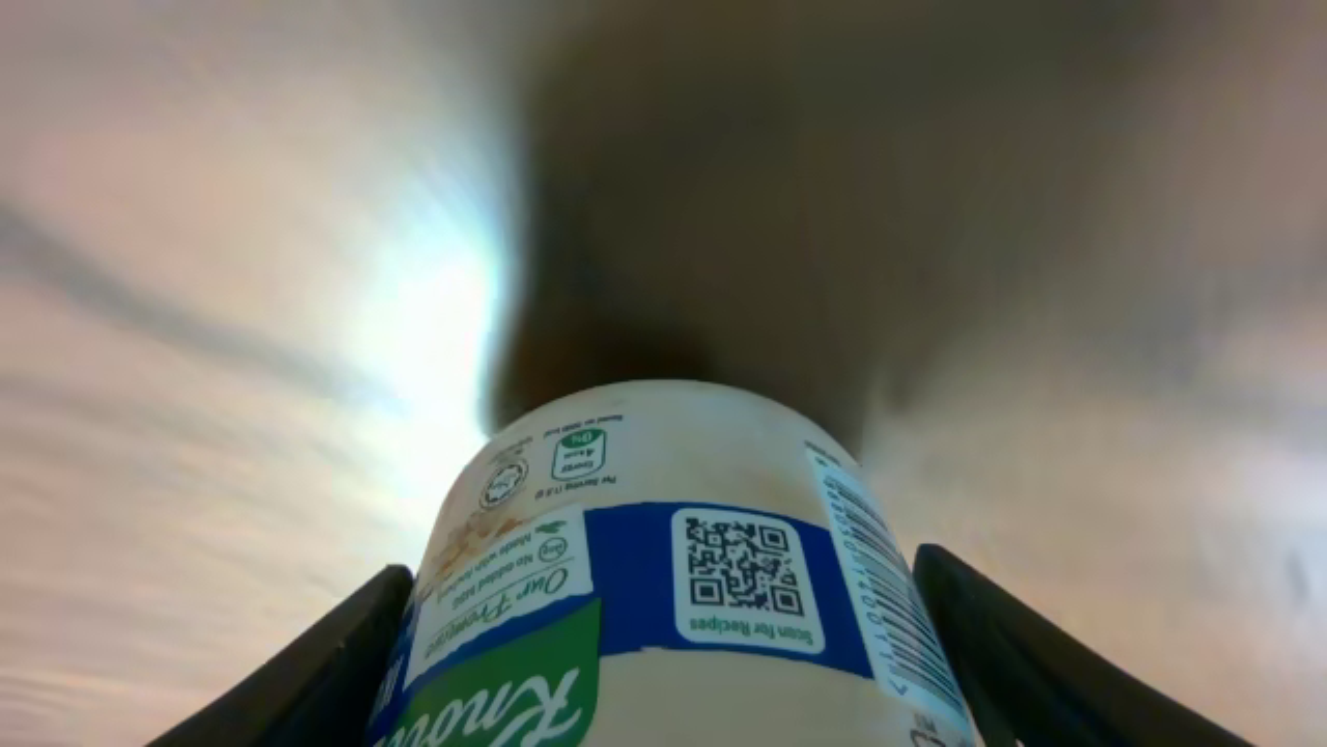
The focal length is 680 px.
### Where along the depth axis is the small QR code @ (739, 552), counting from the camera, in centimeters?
The small QR code @ (739, 552) sits about 6.6 cm away.

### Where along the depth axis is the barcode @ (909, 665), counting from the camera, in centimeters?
The barcode @ (909, 665) sits about 6.4 cm away.

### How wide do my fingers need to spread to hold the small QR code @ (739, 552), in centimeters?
Something like 1.1 cm.

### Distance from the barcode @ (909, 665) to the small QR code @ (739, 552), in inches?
Close to 0.8 in.

